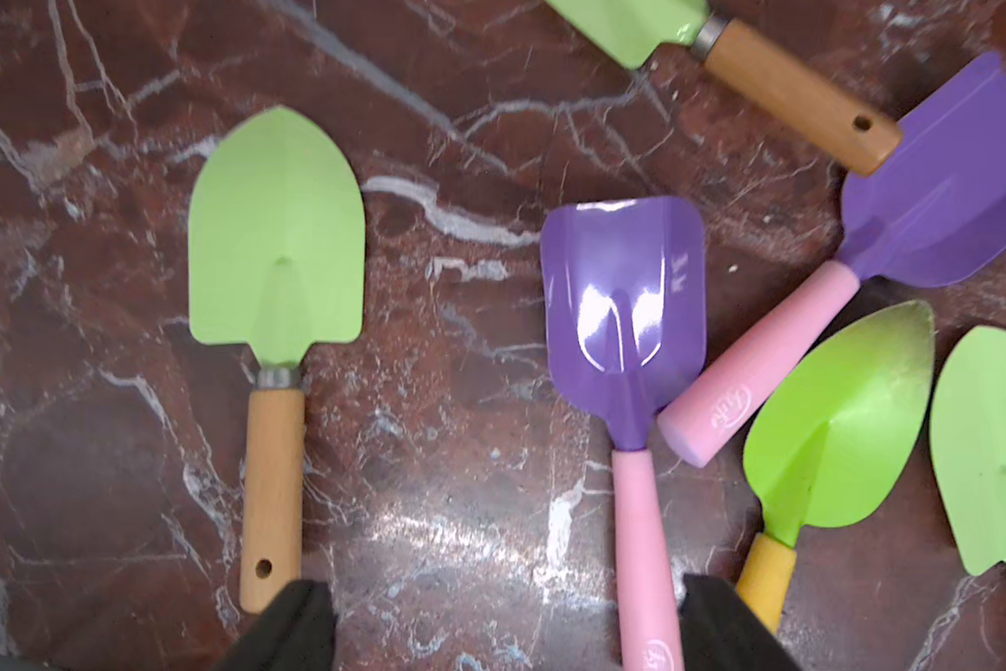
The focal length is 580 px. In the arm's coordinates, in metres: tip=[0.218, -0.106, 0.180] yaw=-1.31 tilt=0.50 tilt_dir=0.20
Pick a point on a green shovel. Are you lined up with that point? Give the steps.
Green shovel: at (277, 246)
Where the gripper would land: (490, 411)
Offset right in the picture ≈ -0.094 m
Offset up in the picture ≈ 0.068 m
Picture right, in the arm's axes = (cos(yaw), sin(yaw)) = (cos(-1.31), sin(-1.31)) = (0.258, -0.966)
Picture up, in the arm's axes = (-sin(yaw), cos(yaw)) = (0.966, 0.258)
Move = offset right × picture right + offset up × picture up = -0.094 × (0.258, -0.966) + 0.068 × (0.966, 0.258) = (0.041, 0.108) m
Target = tip + move = (0.218, -0.106) + (0.041, 0.108) = (0.259, 0.002) m
Distance to move = √(0.041² + 0.108²) = 0.116 m
Lined up (within 0.02 m)? 0.116 ≥ 0.02, so no
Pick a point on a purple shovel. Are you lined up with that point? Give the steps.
Purple shovel: at (626, 301)
Where the gripper would land: (490, 411)
Offset right in the picture ≈ 0.057 m
Offset up in the picture ≈ 0.045 m
Picture right, in the arm's axes = (cos(yaw), sin(yaw)) = (cos(-1.31), sin(-1.31)) = (0.258, -0.966)
Picture up, in the arm's axes = (-sin(yaw), cos(yaw)) = (0.966, 0.258)
Move = offset right × picture right + offset up × picture up = 0.057 × (0.258, -0.966) + 0.045 × (0.966, 0.258) = (0.058, -0.043) m
Target = tip + move = (0.218, -0.106) + (0.058, -0.043) = (0.276, -0.149) m
Distance to move = √(0.058² + (-0.043)²) = 0.072 m
Lined up (within 0.02 m)? 0.072 ≥ 0.02, so no
